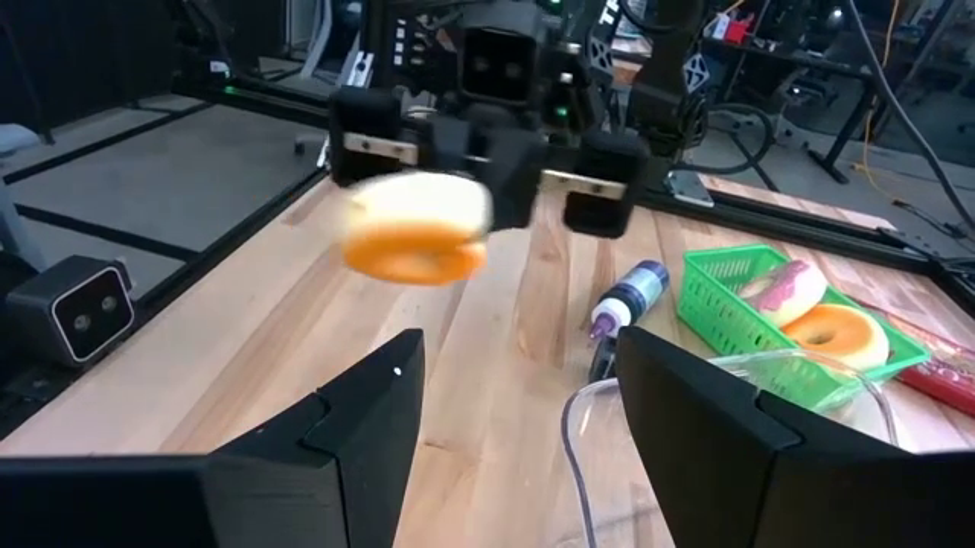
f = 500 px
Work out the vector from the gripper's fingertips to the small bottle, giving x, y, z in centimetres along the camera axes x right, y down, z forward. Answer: (11.0, 0.2, 28.9)
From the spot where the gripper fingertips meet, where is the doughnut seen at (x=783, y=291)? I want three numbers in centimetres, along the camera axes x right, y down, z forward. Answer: (21.0, -0.2, 25.4)
